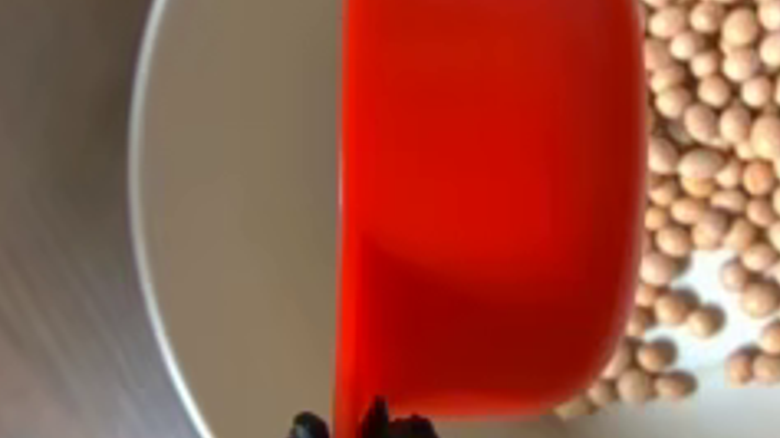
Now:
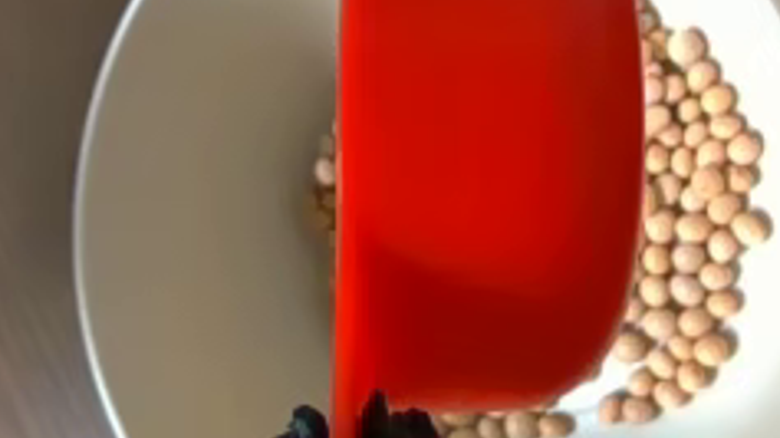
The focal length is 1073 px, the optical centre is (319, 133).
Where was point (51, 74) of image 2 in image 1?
[69, 10]
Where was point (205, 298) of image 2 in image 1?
[276, 262]
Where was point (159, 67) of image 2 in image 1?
[213, 10]
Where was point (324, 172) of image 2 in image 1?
hidden
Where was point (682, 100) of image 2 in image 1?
out of view
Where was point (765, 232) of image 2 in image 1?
out of view
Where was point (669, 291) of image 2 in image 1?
out of view
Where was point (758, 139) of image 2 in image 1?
out of view
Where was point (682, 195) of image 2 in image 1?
out of view
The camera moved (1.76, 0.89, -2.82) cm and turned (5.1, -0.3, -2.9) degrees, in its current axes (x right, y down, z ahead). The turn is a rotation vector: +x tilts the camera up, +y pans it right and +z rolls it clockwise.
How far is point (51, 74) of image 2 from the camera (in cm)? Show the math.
In image 1: (69, 10)
Lens distortion: small
With the camera's turn undone = (69, 10) rotated by (-5.1, 0.3, 2.9) degrees = (81, 94)
Disparity in x = 81 - 51 = 30 px
Pixels from centre = 81 - 319 = -238 px
Depth = (focal length * move right - pixels from centre * move ahead) / disparity = (1073 * 1.76 - (-238) * (-2.82)) / 30 = (1888.48 - 671.16) / 30 = 1217.32 / 30 = 40.6 cm
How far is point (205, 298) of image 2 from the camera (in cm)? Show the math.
In image 1: (276, 262)
Lens distortion: small
With the camera's turn undone = (276, 262) rotated by (-5.1, 0.3, 2.9) degrees = (272, 358)
Disparity in x = 272 - 205 = 67 px
Pixels from centre = 272 - 319 = -47 px
Depth = (focal length * move right - pixels from centre * move ahead) / disparity = (1073 * 1.76 - (-47) * (-2.82)) / 67 = (1888.48 - 132.54) / 67 = 1755.94 / 67 = 26.2 cm
